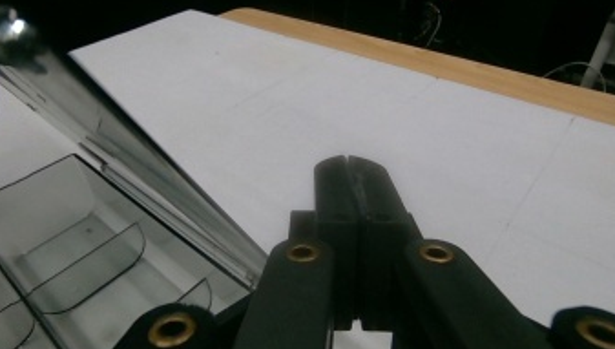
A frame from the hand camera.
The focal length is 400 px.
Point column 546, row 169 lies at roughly 0.27 m from the camera.
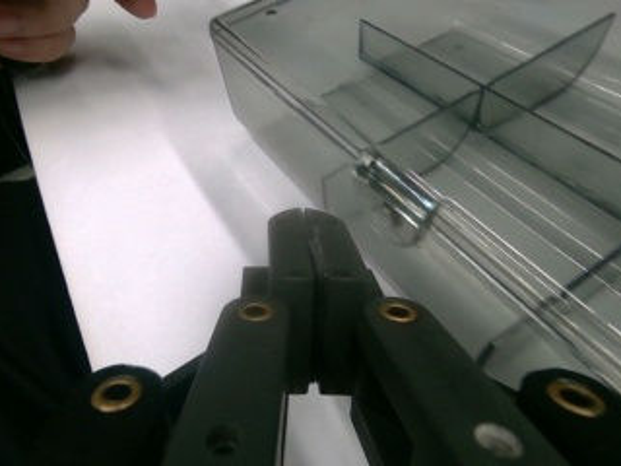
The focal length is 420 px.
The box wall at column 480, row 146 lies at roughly 0.16 m from the camera.
